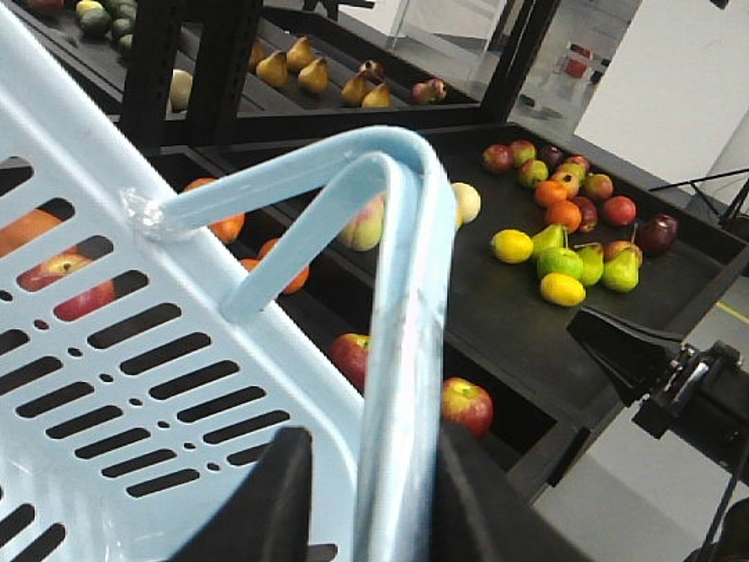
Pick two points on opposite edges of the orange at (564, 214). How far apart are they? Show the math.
Actual size ≈ 7.7 cm
Edge pixels: (547, 207), (580, 221)
Size in pixels = √((580 − 547)² + (221 − 207)²) = 36 px
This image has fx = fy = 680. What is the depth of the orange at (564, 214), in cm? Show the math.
Distance from the camera = focal length × actual size ÷ size in pixels = 680 × 7.7 ÷ 36 = 145.4 cm
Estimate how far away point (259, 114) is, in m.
1.286
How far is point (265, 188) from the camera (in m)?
0.204
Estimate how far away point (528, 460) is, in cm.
71.9
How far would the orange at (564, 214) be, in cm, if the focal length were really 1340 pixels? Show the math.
Distance from the camera = focal length × actual size ÷ size in pixels = 1340 × 7.7 ÷ 36 = 286.6 cm
